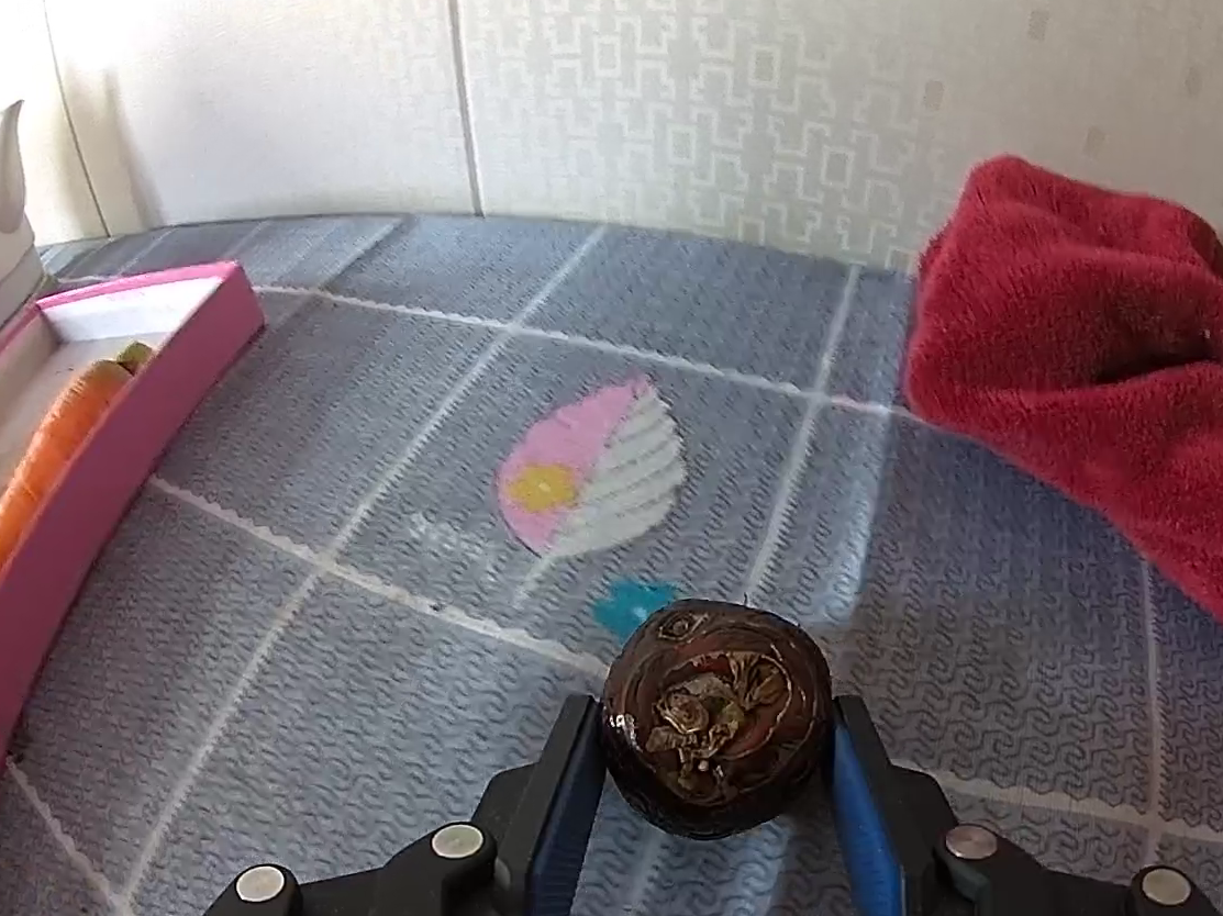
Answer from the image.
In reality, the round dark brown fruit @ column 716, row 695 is 3.8 centimeters wide.
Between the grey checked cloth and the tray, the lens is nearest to the grey checked cloth.
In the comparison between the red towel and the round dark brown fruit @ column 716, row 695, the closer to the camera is the round dark brown fruit.
